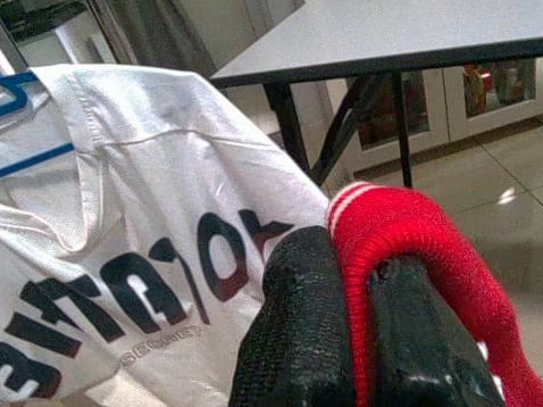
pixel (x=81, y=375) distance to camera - 523 mm
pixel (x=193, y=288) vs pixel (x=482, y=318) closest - Pixel (x=482, y=318)
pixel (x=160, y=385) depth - 546 mm
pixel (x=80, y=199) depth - 451 mm
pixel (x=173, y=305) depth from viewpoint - 501 mm
